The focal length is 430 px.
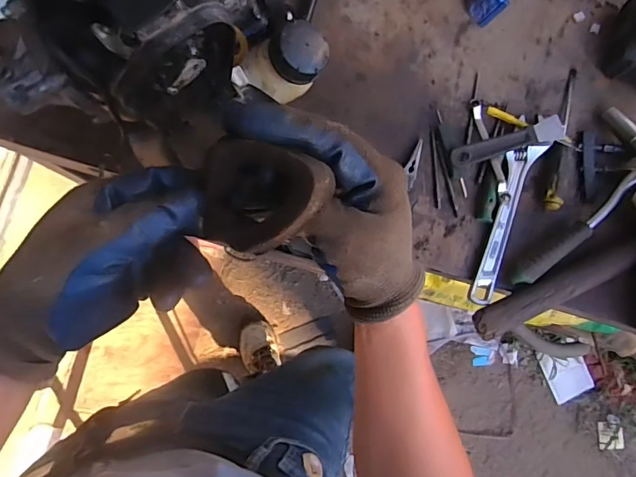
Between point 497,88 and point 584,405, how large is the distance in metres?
1.159

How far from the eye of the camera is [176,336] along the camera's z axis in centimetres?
126.9

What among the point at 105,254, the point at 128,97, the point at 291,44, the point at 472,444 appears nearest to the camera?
the point at 105,254

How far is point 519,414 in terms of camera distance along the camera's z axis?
1.274m

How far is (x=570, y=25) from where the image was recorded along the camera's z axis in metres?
0.569

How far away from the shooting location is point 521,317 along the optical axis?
19.29 inches

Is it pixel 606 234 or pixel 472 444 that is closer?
pixel 606 234

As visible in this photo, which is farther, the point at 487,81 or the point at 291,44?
the point at 487,81

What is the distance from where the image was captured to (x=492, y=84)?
55.1cm

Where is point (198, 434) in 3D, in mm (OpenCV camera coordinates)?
(-128, 210, 476)

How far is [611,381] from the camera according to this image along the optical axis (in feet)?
4.189

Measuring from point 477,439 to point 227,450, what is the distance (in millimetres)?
1148

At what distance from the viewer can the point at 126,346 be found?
1251mm

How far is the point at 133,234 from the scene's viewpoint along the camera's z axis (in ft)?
0.798

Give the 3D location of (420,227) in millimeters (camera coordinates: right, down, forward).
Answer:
(125, -14, 522)

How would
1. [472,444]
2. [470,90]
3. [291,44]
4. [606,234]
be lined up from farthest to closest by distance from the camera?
1. [472,444]
2. [470,90]
3. [606,234]
4. [291,44]

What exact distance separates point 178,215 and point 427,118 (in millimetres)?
388

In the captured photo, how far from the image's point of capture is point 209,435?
48.5cm

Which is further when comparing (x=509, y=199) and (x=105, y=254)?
(x=509, y=199)

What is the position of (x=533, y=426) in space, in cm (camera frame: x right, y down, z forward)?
(64.2, 55.7, 128.1)

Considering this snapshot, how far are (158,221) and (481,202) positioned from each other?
399 mm

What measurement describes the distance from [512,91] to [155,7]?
47.4 cm

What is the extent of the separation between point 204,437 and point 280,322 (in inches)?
32.85
